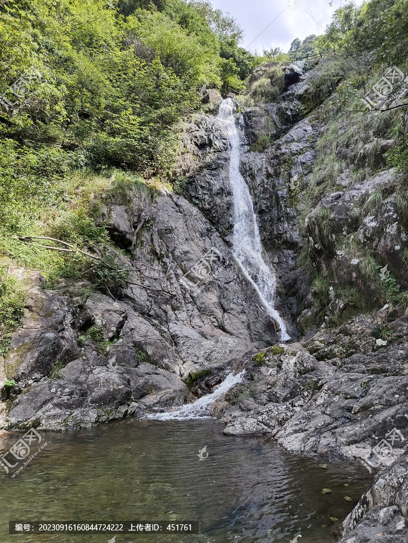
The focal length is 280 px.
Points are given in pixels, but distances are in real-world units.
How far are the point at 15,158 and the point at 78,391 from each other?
694cm

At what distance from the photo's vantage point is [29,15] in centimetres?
710

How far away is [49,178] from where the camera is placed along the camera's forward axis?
1005cm

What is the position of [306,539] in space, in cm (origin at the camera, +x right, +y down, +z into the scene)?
(89, 233, 241)

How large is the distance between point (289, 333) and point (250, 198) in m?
8.48

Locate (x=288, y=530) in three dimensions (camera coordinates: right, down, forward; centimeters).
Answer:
(78, 239, 255)

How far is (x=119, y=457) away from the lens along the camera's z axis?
457cm

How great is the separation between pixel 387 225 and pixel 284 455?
5886mm

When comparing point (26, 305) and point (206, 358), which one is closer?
point (26, 305)

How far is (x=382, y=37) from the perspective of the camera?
23.6 ft

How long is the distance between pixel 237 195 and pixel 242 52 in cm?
1791

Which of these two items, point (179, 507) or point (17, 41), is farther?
point (17, 41)

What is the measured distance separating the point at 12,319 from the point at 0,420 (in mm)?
2408

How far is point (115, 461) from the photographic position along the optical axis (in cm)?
437

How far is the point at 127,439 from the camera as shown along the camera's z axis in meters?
5.51

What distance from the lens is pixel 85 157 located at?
44.5 feet

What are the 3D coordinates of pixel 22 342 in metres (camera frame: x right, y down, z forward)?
(-4.69, 1.83, 7.13)

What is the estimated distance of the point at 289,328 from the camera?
1236 centimetres

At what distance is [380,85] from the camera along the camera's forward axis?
9.77 meters

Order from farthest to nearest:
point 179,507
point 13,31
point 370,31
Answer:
point 13,31, point 370,31, point 179,507

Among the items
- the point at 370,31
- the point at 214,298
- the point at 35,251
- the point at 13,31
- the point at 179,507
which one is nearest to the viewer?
the point at 179,507

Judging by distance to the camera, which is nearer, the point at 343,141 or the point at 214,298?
the point at 343,141

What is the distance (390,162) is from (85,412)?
10173 millimetres
